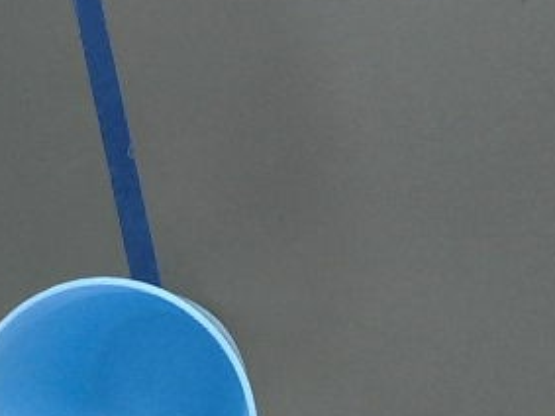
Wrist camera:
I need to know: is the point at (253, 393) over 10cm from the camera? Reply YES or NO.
YES
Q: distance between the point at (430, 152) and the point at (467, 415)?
about 8.7cm
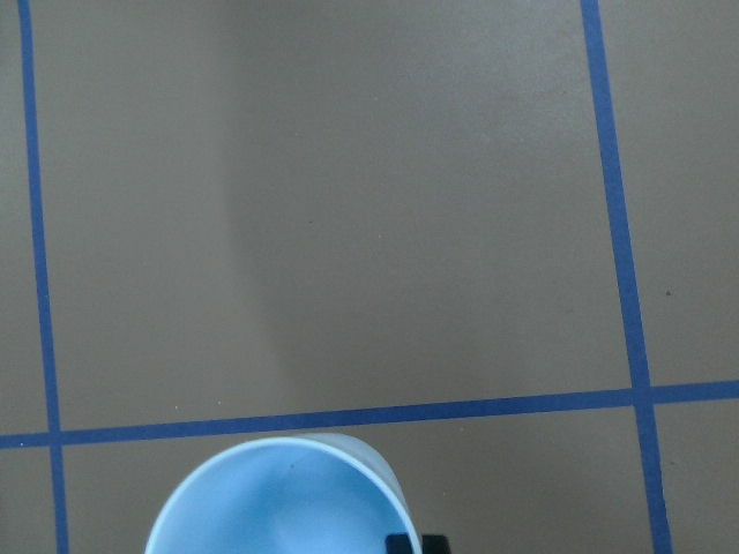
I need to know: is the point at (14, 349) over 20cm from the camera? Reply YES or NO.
YES
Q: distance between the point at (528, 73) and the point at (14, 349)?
about 40.6cm
